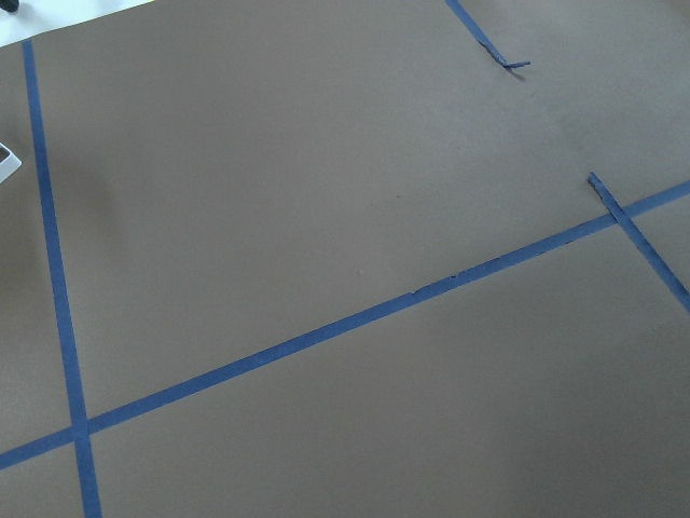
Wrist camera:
The distance between the lens and the spot at (167,216) is 15 inches.
Relative to the spot at (676,473), the spot at (508,40) is further back by 7 inches.
The spot at (336,239) lies at a distance from the spot at (676,473) of about 10 inches.
Measured point to point, the spot at (508,40) and the spot at (435,422) are 14 inches apart.
